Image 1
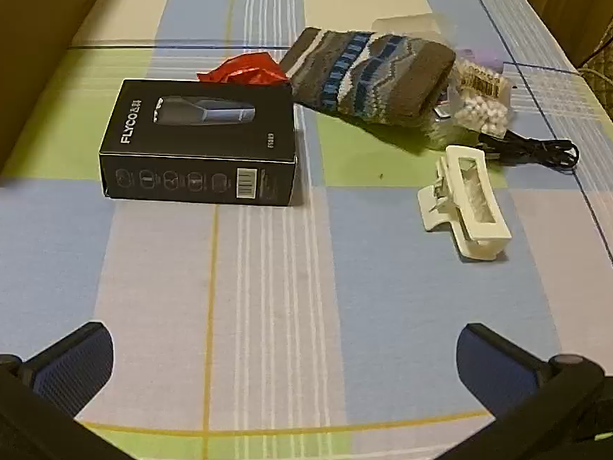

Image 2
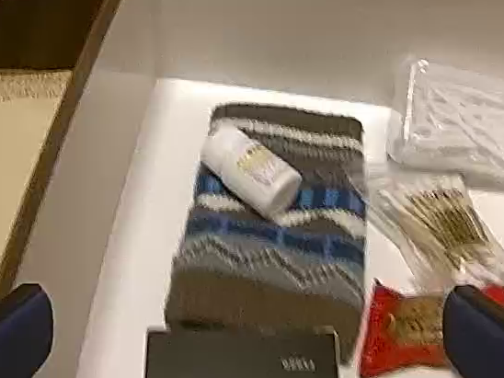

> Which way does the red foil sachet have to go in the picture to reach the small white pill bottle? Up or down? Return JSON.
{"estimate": "up"}
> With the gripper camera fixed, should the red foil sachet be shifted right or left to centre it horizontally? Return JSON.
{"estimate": "left"}
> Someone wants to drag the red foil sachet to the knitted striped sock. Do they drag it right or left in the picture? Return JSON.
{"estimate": "left"}
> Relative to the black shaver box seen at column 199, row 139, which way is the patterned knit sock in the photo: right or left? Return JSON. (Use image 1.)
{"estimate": "right"}
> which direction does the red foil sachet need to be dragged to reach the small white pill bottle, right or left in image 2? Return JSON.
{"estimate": "left"}
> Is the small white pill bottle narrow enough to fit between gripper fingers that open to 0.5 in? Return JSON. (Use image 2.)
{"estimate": false}
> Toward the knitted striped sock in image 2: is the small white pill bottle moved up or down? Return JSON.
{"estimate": "down"}
